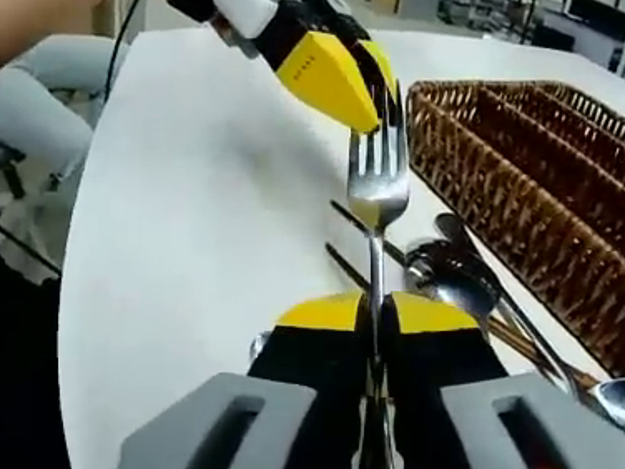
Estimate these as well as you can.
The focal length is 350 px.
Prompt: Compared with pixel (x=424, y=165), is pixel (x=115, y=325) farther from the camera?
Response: no

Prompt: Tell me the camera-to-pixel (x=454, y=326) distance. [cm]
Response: 9 cm, roughly.

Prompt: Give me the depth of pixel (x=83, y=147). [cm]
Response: Estimated at 65 cm.

